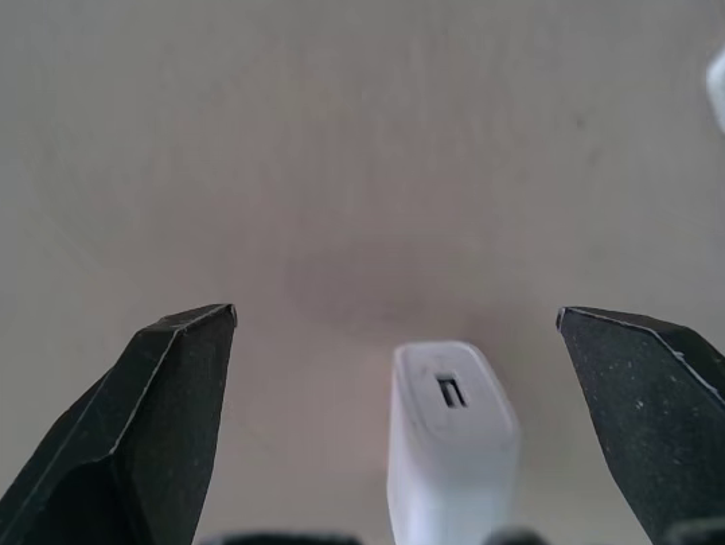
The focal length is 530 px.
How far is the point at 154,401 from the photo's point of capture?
0.218 ft

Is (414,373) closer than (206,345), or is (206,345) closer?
(206,345)

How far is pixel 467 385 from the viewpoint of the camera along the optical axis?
119mm

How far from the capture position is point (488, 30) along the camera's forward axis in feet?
0.346

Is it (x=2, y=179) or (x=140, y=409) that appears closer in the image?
(x=140, y=409)

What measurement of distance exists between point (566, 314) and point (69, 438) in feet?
0.286

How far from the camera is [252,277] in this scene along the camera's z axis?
12.1 centimetres

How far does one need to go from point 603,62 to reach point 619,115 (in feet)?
0.042

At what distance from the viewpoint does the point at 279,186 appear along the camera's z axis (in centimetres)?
11.3

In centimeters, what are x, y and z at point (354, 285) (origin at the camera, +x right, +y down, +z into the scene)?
(-0.2, 0.3, 12.6)

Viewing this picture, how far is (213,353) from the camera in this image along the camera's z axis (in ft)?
0.301

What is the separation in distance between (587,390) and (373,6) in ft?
0.269

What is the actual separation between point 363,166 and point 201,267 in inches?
1.67

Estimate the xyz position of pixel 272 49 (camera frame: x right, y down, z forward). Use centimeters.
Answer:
(-1.7, -4.3, 10.1)

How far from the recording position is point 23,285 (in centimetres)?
11.5

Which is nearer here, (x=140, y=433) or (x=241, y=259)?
(x=140, y=433)

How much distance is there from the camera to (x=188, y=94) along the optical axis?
0.337 ft

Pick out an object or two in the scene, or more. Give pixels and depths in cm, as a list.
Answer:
- white charger (453, 467): 10.5 cm
